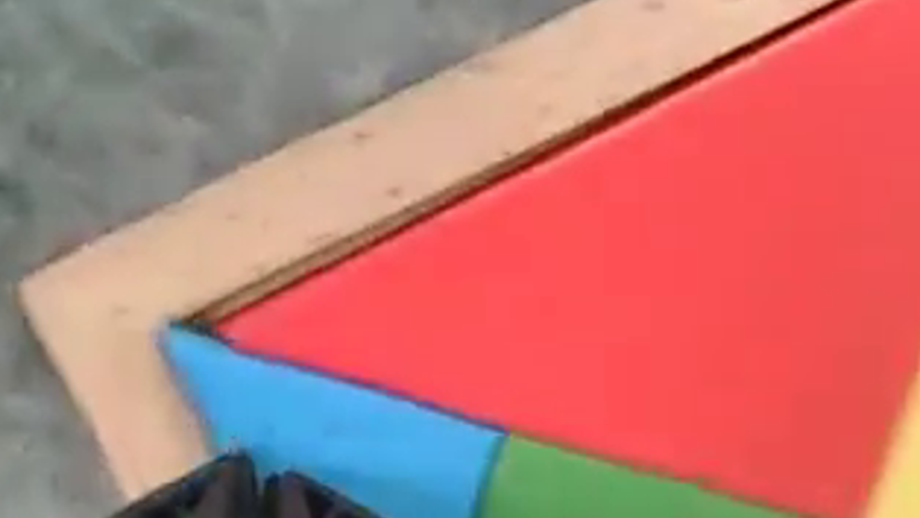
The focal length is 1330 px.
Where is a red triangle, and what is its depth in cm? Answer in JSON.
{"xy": [695, 297], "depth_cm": 13.0}
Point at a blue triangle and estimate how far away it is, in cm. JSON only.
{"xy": [411, 463], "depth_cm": 12.8}
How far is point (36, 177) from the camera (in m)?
0.125
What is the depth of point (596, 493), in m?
0.130
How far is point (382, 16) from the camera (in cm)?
12.9
